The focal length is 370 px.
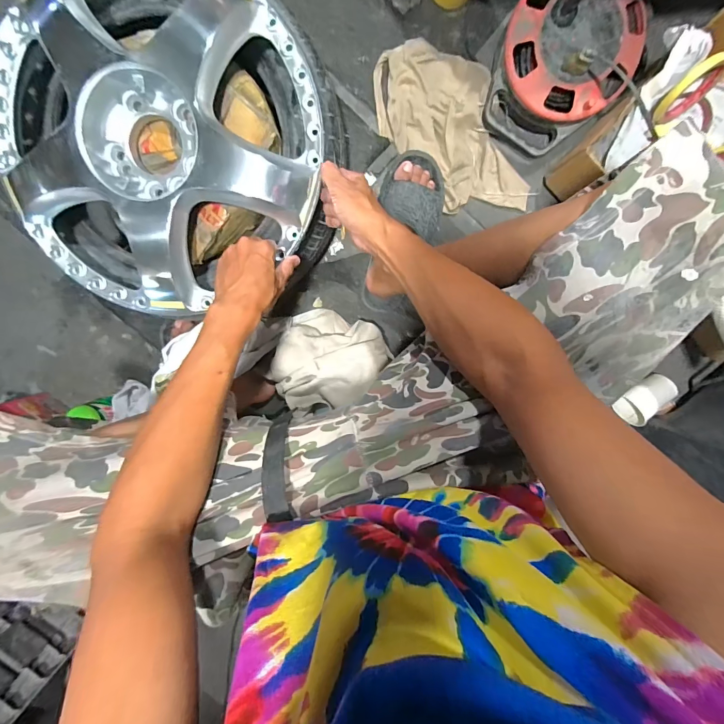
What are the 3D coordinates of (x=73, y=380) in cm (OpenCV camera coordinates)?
(-60.5, 3.9, 76.8)

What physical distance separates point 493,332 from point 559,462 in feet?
0.447

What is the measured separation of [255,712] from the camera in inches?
7.75

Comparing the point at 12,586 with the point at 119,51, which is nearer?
the point at 12,586

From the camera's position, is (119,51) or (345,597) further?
(119,51)

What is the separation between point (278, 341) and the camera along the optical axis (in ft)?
2.299

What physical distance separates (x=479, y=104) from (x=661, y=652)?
710 millimetres

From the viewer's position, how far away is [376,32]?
62.9 centimetres

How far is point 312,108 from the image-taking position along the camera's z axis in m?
0.476

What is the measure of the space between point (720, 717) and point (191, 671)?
0.892ft

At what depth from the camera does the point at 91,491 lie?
1.147ft

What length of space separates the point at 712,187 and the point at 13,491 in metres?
0.625

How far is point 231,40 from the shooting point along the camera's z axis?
43.3 centimetres

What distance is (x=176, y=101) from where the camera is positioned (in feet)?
1.545

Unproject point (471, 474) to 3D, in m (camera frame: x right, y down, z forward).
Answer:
(0.110, 0.113, 0.369)

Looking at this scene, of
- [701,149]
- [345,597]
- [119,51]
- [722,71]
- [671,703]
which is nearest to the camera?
[671,703]

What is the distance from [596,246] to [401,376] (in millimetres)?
226

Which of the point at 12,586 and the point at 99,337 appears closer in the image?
the point at 12,586

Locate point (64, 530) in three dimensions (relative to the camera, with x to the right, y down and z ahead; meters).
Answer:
(-0.264, 0.150, 0.326)

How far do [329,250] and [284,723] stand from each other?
65.9 centimetres

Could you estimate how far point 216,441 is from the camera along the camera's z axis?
0.367m

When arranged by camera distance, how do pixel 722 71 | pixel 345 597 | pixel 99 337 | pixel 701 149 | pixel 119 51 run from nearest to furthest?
pixel 345 597, pixel 701 149, pixel 119 51, pixel 722 71, pixel 99 337

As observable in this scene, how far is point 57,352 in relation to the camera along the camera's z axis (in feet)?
2.554
